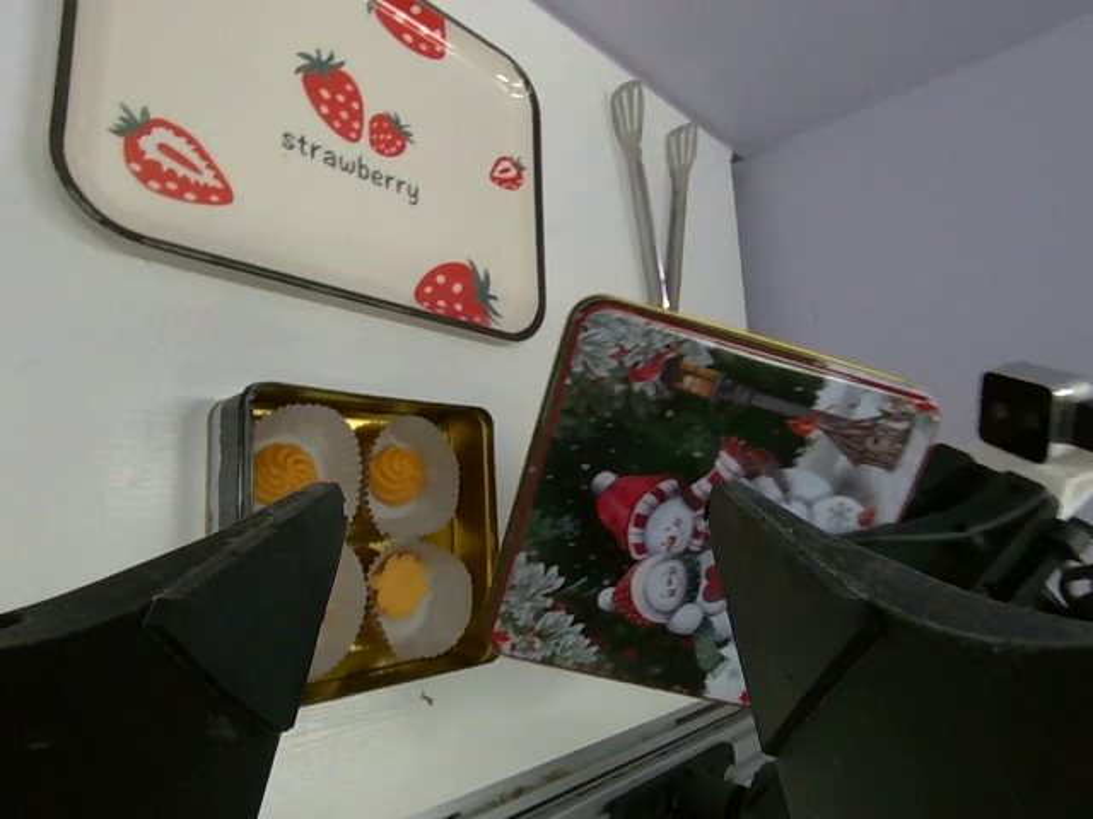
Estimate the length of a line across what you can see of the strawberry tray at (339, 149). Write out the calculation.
Actual size ≈ 35.9 cm
Opposite edges: (59, 72), (540, 189)
Size in pixels = √((540 - 59)² + (189 - 72)²) = 495 px
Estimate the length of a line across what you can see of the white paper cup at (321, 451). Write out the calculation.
Actual size ≈ 6.4 cm
Opposite edges: (269, 416), (361, 478)
Size in pixels = √((361 - 269)² + (478 - 416)²) = 111 px
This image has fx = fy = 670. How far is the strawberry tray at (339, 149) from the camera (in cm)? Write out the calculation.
Depth = focal length · actual size / size in pixels = 670 · 35.9 / 495 = 48.6 cm
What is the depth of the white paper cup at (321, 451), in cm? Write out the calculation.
Depth = focal length · actual size / size in pixels = 670 · 6.4 / 111 = 38.6 cm
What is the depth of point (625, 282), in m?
0.70
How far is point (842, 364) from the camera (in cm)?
28.5
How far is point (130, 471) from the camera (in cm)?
34.5
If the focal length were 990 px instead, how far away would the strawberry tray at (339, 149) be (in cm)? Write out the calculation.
Depth = focal length · actual size / size in pixels = 990 · 35.9 / 495 = 71.8 cm
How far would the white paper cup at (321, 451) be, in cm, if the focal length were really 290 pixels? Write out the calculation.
Depth = focal length · actual size / size in pixels = 290 · 6.4 / 111 = 16.7 cm
